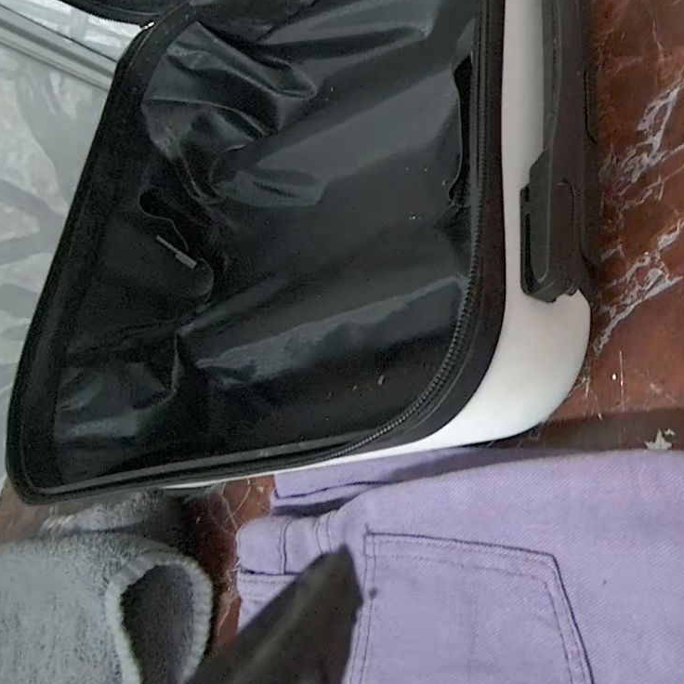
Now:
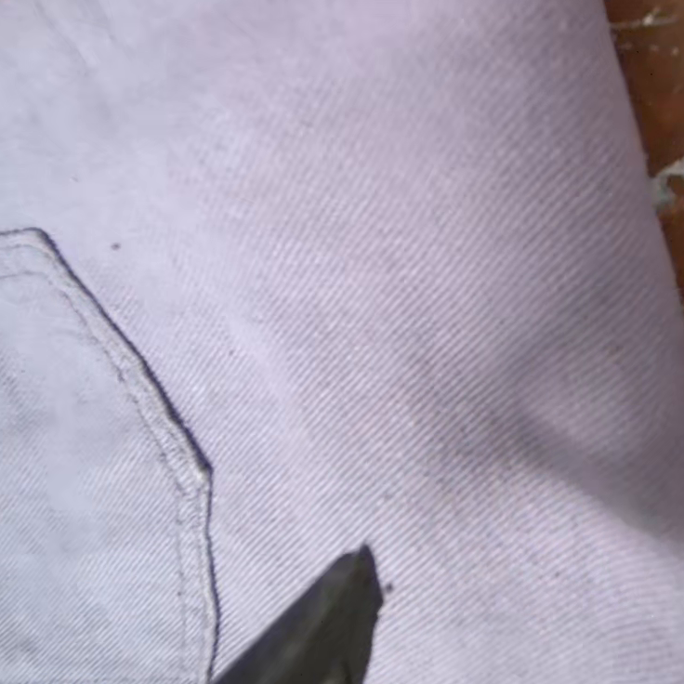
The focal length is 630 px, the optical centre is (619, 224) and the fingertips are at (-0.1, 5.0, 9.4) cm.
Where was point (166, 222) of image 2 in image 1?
[651, 583]
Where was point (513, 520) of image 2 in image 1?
out of view
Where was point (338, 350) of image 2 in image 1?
out of view
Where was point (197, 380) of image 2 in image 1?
[616, 672]
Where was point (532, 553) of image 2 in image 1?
out of view
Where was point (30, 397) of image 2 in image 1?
[483, 649]
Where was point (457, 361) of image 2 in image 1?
out of view
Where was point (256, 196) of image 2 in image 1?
out of view
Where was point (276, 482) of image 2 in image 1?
out of view
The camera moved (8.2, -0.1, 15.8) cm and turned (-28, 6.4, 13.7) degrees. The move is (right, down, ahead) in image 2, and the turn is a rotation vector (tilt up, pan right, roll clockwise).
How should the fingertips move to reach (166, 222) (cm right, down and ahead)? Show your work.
Match in image 1: (651, 583)
Lens distortion: small
Corrected for the turn = (651, 583) rotated by (28, -6.4, -13.7) degrees = (619, 237)
Parallax in x = 619 - 166 = 453 px
Pixels from centre = 619 - 619 = 0 px
Depth = (focal length * move right - pixels from centre * move ahead) / parallax = (630 * 8.2 - 0 * 15.8) / 453 = (5166 - 0) / 453 = 5166 / 453 = 11.4 cm
Right of the camera = (x - centre x) * depth / focal length = (166 - 619) * 11.4 / 630 = -8.2 cm
Down from the camera = (y - centre y) * depth / focal length = (222 - 224) * 11.4 / 630 = 0.0 cm
From the fingertips = (right, down, depth) - fingertips = (-8.2, 0.0, 11.4) - (-0.1, 5.0, 9.4) = (-8.1, -5.0, 2.0) cm
Between the fingers? no
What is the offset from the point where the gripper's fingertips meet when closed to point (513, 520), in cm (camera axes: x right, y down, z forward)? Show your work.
Match in image 1: out of view, so can't triangulate
Depth by eye ≈ 11.1 cm
Right of the camera ≈ -1.9 cm
Down from the camera ≈ 4.9 cm
From the fingertips = (right, down, depth) - fingertips = (-1.9, 4.9, 11.1) - (-0.1, 5.0, 9.4) = (-1.8, -0.1, 1.7) cm
Between the fingers? no
